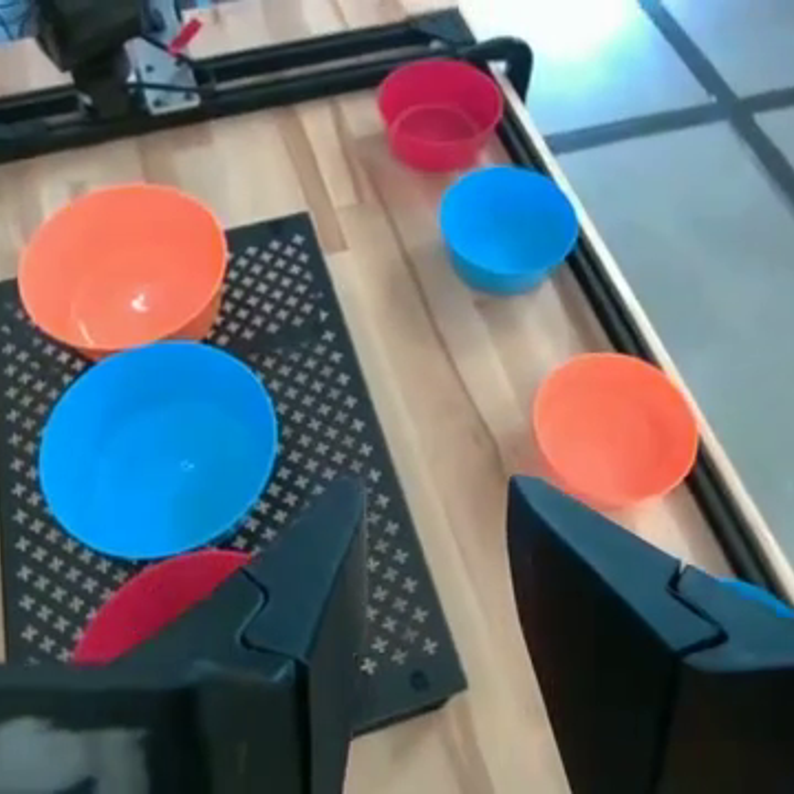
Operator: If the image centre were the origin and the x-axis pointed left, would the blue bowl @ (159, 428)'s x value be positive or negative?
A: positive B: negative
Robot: A
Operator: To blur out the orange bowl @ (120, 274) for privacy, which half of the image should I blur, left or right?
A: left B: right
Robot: A
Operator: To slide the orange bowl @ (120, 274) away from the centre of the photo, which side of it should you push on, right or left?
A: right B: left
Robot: A
